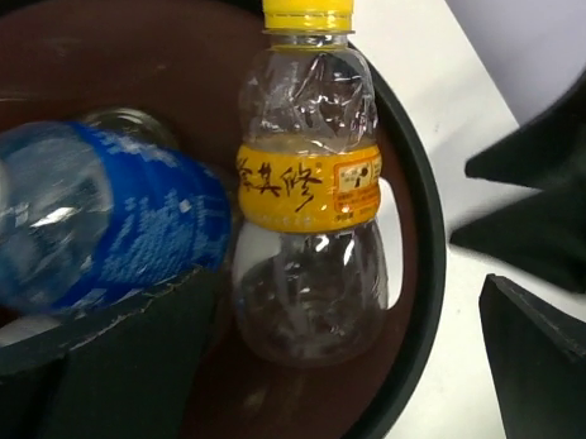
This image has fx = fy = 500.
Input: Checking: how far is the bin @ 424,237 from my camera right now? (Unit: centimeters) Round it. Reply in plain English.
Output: It's roughly 22cm from the lens.
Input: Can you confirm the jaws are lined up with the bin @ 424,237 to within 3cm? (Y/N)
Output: N
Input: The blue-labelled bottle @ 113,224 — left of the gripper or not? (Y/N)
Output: Y
